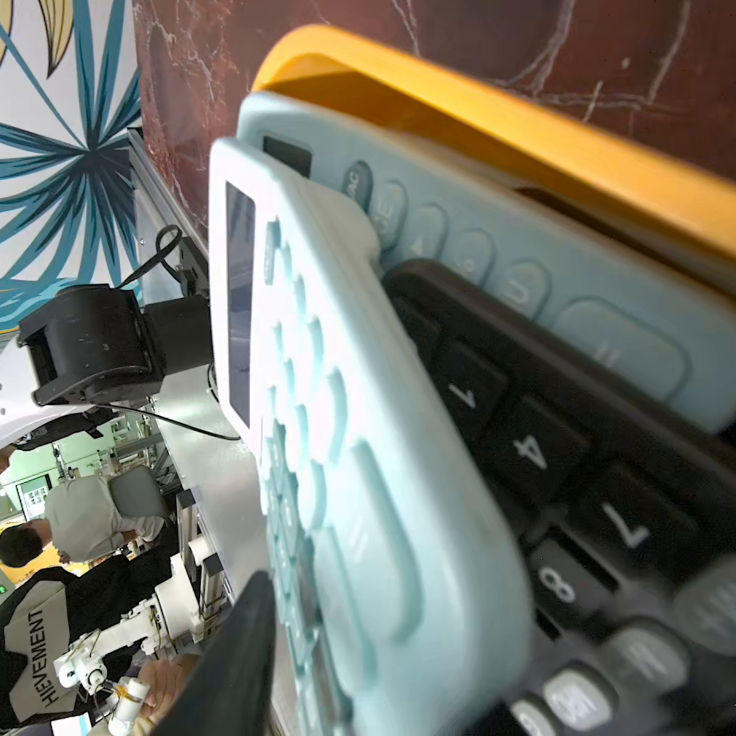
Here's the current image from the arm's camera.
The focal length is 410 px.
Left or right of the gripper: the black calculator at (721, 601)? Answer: Right
